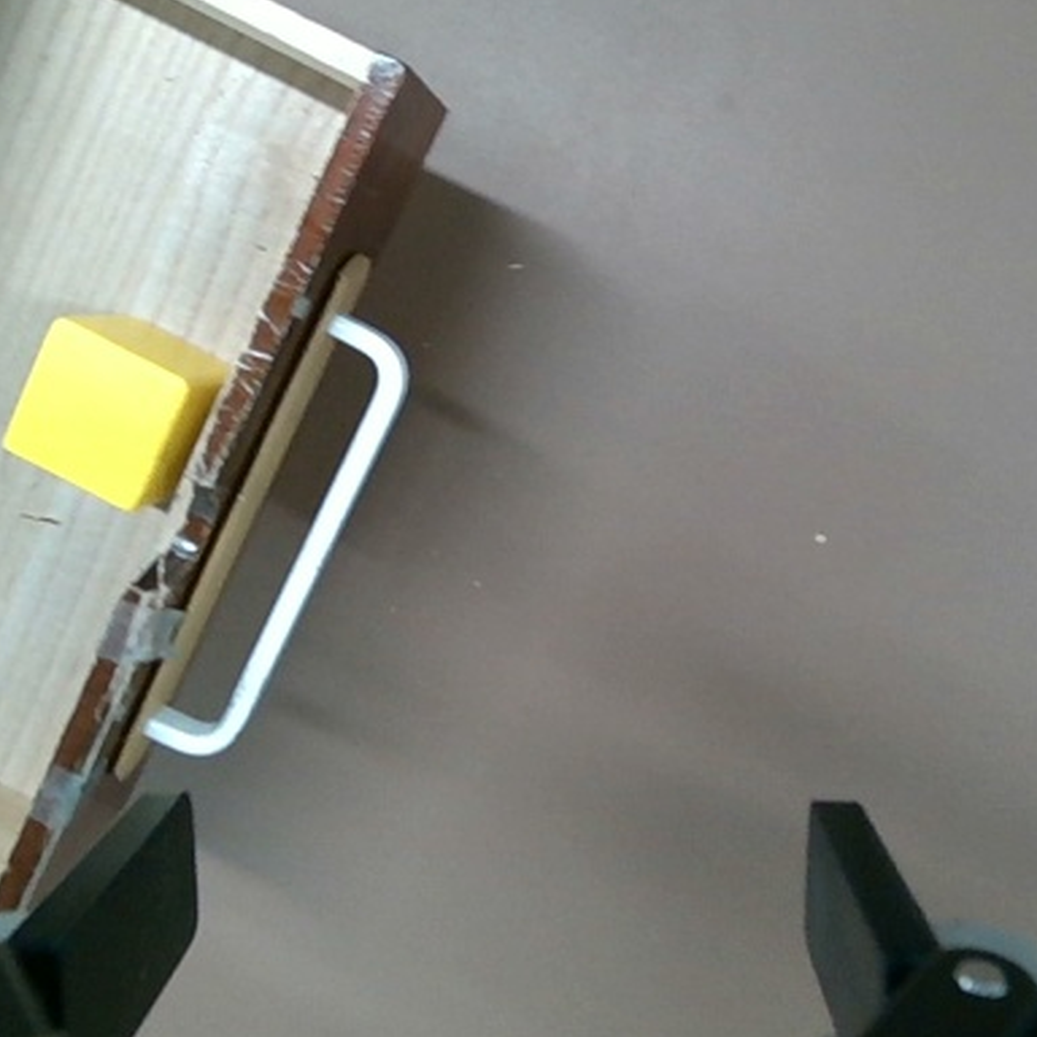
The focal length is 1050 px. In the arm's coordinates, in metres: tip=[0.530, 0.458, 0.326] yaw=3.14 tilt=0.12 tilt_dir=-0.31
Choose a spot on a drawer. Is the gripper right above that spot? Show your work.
Drawer: at (52, 117)
Where the gripper would land: (631, 518)
Error right in the picture ≈ -0.201 m
Error up in the picture ≈ 0.165 m
Picture right, in the arm's axes = (cos(yaw), sin(yaw)) = (cos(3.14), sin(3.14)) = (-1.000, 0.002)
Picture up, in the arm's axes = (-sin(yaw), cos(yaw)) = (-0.002, -1.000)
Move = error right × picture right + error up × picture up = -0.201 × (-1.000, 0.002) + 0.165 × (-0.002, -1.000) = (0.201, -0.165) m
Target = tip + move = (0.530, 0.458) + (0.201, -0.165) = (0.731, 0.293) m
Length of the move = √(0.201² + (-0.165)²) = 0.260 m
Lined up (within 0.02 m)? 0.260 ≥ 0.02, so no
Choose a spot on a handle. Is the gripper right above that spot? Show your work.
Handle: at (198, 738)
Where the gripper would land: (631, 518)
Error right in the picture ≈ -0.147 m
Error up in the picture ≈ -0.058 m
Picture right, in the arm's axes = (cos(yaw), sin(yaw)) = (cos(3.14), sin(3.14)) = (-1.000, 0.002)
Picture up, in the arm's axes = (-sin(yaw), cos(yaw)) = (-0.002, -1.000)
Move = error right × picture right + error up × picture up = -0.147 × (-1.000, 0.002) + (-0.058) × (-0.002, -1.000) = (0.147, 0.058) m
Target = tip + move = (0.530, 0.458) + (0.147, 0.058) = (0.677, 0.516) m
Length of the move = √(0.147² + 0.058²) = 0.158 m
Lined up (within 0.02 m)? 0.158 ≥ 0.02, so no
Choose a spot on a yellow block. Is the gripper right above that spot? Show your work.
Yellow block: at (120, 395)
Where the gripper would land: (631, 518)
Error right in the picture ≈ -0.156 m
Error up in the picture ≈ 0.065 m
Picture right, in the arm's axes = (cos(yaw), sin(yaw)) = (cos(3.14), sin(3.14)) = (-1.000, 0.002)
Picture up, in the arm's axes = (-sin(yaw), cos(yaw)) = (-0.002, -1.000)
Move = error right × picture right + error up × picture up = -0.156 × (-1.000, 0.002) + 0.065 × (-0.002, -1.000) = (0.156, -0.065) m
Target = tip + move = (0.530, 0.458) + (0.156, -0.065) = (0.686, 0.393) m
Length of the move = √(0.156² + (-0.065)²) = 0.169 m
Lined up (within 0.02 m)? 0.169 ≥ 0.02, so no
